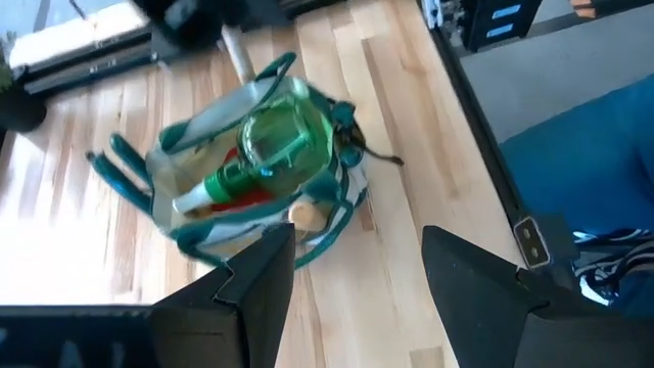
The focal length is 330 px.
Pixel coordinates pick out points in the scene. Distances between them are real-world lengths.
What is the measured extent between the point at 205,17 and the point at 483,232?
326 mm

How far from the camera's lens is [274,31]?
1.733 ft

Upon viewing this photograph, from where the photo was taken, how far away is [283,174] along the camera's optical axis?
0.833ft

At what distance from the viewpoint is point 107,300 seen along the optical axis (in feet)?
1.346

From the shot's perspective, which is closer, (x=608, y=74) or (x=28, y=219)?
(x=28, y=219)

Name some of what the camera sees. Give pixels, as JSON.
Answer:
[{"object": "green spray bottle", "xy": [274, 149]}]

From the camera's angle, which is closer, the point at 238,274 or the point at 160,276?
the point at 238,274

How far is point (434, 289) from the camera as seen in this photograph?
0.096 meters

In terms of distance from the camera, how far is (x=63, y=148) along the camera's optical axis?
529 mm

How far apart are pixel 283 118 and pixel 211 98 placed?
0.293 meters

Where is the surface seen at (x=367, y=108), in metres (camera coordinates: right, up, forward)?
(0.050, 0.102, 0.436)

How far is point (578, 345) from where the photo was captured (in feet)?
0.156

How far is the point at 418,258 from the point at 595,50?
5.453 feet

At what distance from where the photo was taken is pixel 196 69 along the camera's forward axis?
0.533 meters

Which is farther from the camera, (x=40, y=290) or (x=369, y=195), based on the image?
(x=40, y=290)

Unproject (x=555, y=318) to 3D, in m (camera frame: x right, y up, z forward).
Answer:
(0.037, -0.022, 0.053)

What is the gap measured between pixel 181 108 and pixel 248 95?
28.0 centimetres

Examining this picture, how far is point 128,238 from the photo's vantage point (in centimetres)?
43.8
